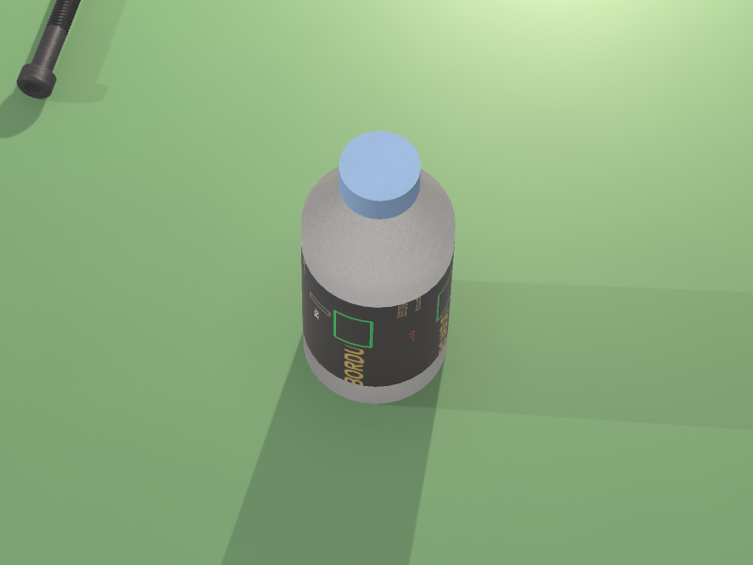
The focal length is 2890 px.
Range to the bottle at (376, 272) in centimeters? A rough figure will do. 107
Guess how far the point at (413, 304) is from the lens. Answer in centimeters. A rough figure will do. 109
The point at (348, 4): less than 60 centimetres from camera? No.
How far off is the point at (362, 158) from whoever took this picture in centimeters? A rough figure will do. 106
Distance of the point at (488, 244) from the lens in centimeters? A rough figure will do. 119
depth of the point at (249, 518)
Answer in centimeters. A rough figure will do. 113
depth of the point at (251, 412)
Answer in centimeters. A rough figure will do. 115
